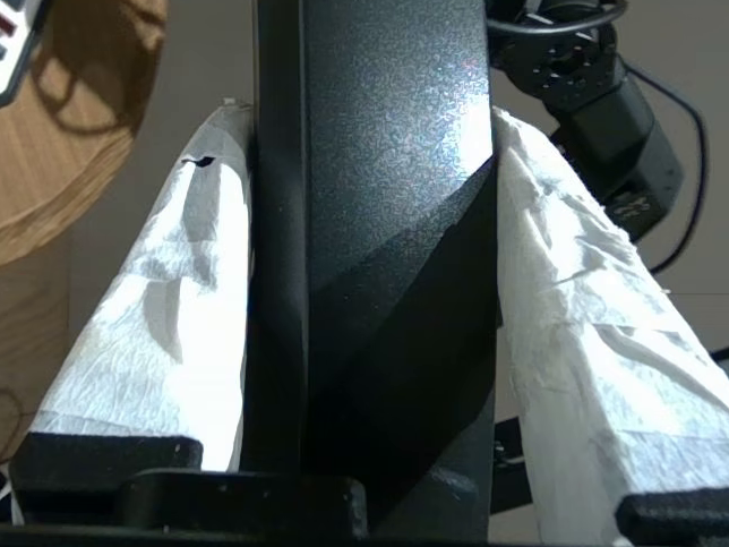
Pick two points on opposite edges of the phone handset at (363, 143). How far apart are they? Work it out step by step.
True size: about 3.2 cm
Edges: (257, 143), (491, 145)
Apparent size = sqrt((491 - 257)^2 + (145 - 143)^2) = 234 px
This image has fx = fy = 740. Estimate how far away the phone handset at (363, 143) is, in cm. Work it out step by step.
Distance = focal length * true size / apparent size = 740 * 3.2 / 234 = 10.1 cm
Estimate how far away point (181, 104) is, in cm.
125.3
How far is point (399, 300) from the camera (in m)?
0.096
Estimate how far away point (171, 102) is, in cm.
126.2
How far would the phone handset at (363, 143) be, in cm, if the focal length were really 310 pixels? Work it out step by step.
Distance = focal length * true size / apparent size = 310 * 3.2 / 234 = 4.2 cm
